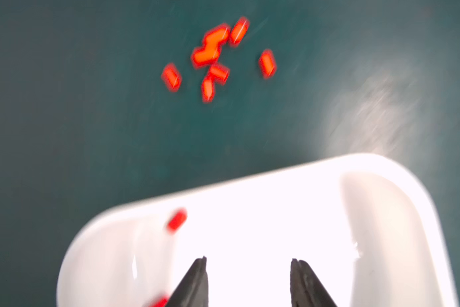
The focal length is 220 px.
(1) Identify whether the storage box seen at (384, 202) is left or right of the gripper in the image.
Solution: right
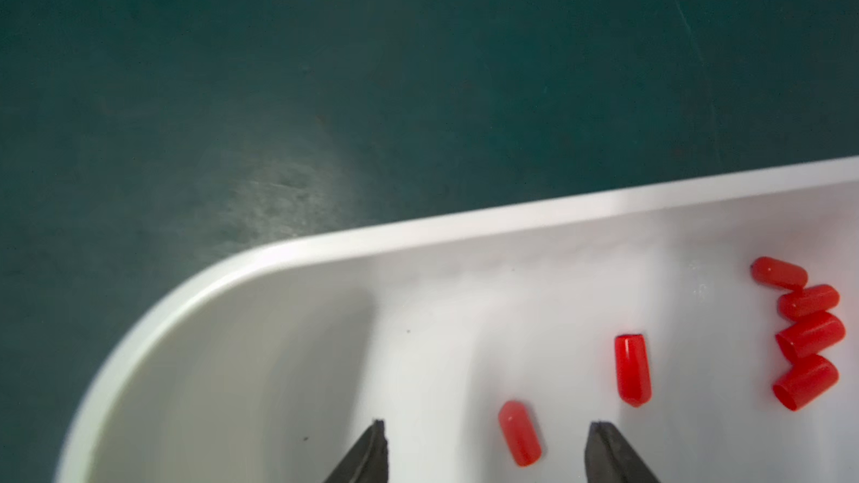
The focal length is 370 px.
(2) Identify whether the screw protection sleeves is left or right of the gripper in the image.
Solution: right
